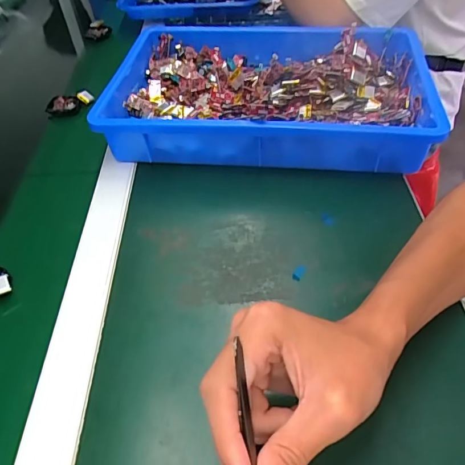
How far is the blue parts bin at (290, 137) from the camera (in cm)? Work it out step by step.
Edges: (87, 114), (450, 130)
Physical size ≈ 46.0 cm
Size in the image = √((450 - 87)² + (130 - 114)²) = 363 px
Focal length ≈ 430 px
Distance = focal length · physical size / size in the image = 430 · 46.0 / 363 = 54.5 cm
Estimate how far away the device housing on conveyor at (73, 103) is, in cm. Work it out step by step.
Edges: (45, 109), (95, 99)
Physical size ≈ 7.2 cm
Size in the image = √((95 - 45)² + (109 - 99)²) = 51 px
Distance = focal length · physical size / size in the image = 430 · 7.2 / 51 = 60.7 cm
